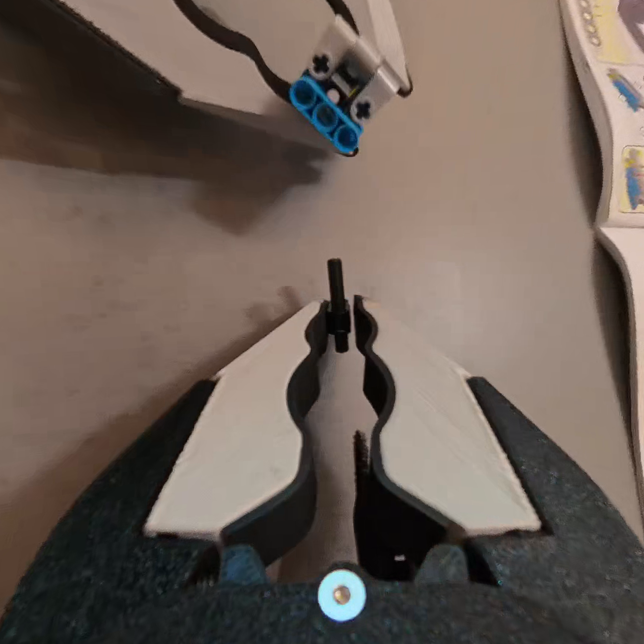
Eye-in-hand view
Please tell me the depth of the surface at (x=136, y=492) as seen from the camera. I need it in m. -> 0.069 meters.
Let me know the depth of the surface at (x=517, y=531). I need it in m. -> 0.059 meters.
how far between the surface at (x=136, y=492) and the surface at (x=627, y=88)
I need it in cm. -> 27.5 centimeters.
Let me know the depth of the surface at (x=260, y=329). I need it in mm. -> 161 millimeters.
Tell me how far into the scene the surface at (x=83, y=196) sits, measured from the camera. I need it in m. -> 0.157 meters.
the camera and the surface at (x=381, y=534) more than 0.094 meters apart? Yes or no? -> No.
